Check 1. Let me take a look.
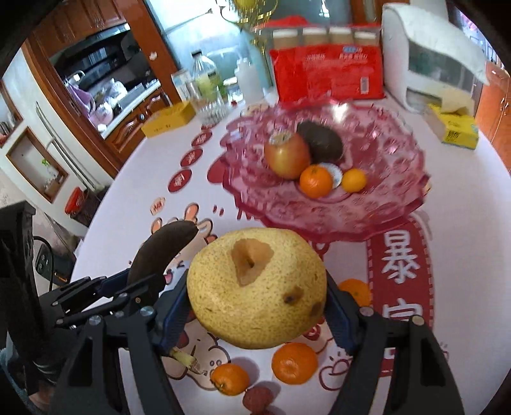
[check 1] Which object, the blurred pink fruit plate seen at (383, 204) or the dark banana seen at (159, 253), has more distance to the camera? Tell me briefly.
The blurred pink fruit plate is the farther one.
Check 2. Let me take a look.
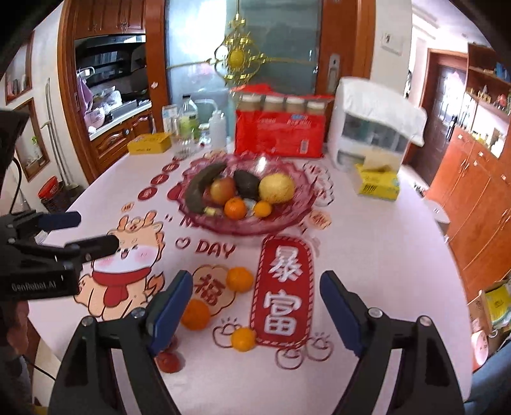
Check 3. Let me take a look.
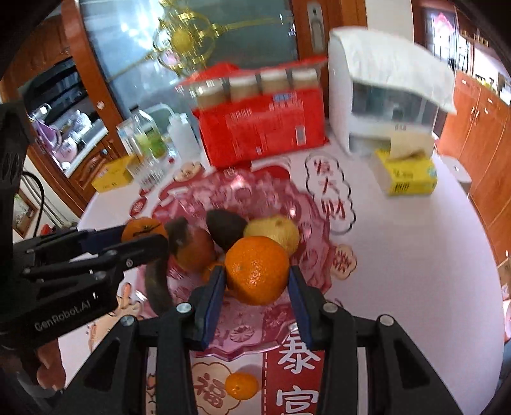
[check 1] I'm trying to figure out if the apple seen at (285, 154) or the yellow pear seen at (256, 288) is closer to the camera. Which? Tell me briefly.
The yellow pear, I think.
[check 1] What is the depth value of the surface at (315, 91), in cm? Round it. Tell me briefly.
37 centimeters.
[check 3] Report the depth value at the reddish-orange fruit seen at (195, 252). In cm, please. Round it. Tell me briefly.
25 centimeters from the camera.
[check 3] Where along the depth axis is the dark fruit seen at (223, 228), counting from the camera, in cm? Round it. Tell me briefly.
Depth: 28 centimeters.
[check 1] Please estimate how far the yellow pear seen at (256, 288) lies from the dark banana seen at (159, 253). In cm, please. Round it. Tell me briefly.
Roughly 12 centimeters.
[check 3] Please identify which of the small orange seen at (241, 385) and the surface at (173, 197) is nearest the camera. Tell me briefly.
The small orange seen at (241, 385) is the nearer one.
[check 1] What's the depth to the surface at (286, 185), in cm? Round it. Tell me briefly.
28 centimeters from the camera.
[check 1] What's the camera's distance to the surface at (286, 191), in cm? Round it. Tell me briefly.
Looks like 27 centimeters.
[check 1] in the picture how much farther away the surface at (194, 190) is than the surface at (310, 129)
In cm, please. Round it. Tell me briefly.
It's 8 centimeters farther away.
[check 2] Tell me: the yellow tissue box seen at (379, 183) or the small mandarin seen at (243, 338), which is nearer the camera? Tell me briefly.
It looks like the small mandarin is nearer.
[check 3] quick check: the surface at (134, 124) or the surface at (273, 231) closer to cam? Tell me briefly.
Going with the surface at (273, 231).
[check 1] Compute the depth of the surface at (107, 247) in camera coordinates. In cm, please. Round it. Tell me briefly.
33 centimeters, roughly.
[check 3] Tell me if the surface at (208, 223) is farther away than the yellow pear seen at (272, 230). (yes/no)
yes
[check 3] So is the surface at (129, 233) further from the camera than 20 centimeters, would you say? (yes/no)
no
